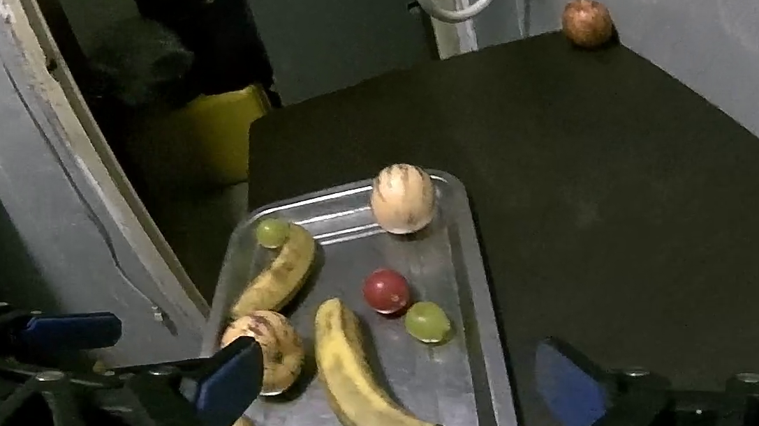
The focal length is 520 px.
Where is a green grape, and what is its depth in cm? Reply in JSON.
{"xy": [426, 319], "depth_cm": 32.5}
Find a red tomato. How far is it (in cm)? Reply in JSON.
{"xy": [384, 288], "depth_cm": 34.6}
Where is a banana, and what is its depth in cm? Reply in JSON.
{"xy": [364, 408], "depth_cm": 27.0}
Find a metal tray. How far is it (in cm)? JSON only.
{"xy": [457, 385], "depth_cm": 30.5}
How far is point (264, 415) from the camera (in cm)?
31.6
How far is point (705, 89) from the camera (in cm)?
47.2
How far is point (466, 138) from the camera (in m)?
0.504
